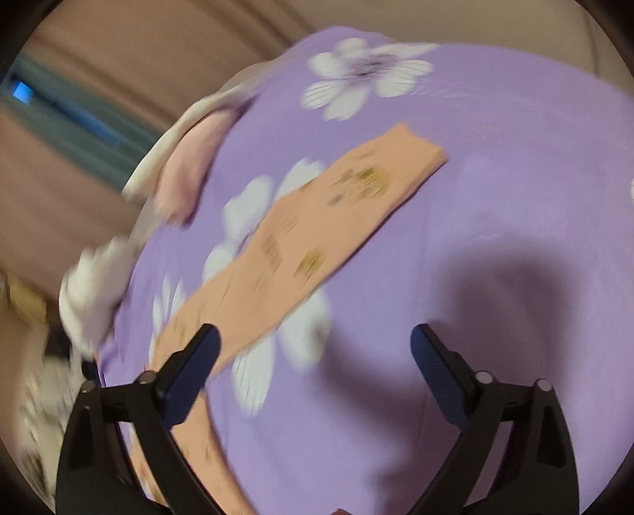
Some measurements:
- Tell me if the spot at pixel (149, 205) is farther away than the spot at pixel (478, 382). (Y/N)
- Y
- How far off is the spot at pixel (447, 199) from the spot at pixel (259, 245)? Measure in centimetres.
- Best guess: 18.4 centimetres.
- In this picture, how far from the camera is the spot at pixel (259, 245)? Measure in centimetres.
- Roughly 24.9 centimetres.
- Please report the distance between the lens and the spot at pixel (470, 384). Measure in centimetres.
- Close to 6.2 centimetres.
